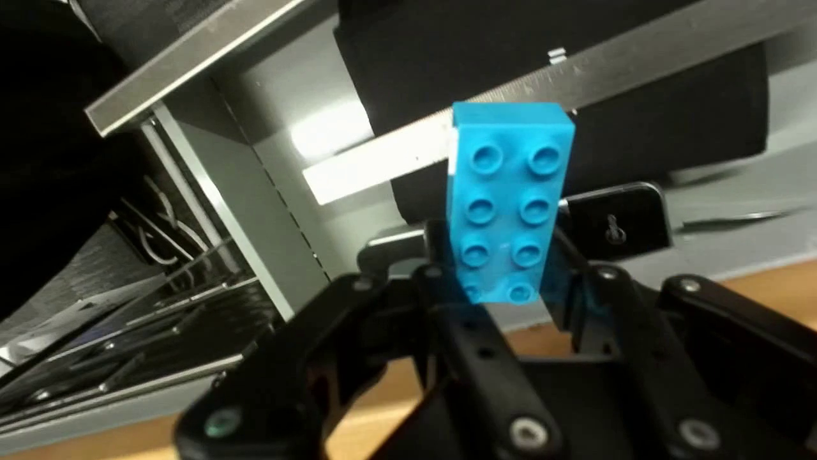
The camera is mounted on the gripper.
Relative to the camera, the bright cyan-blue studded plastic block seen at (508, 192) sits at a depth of 14 cm.
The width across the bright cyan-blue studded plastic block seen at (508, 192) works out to 3 cm.
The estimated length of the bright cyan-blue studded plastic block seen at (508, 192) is 7 cm.
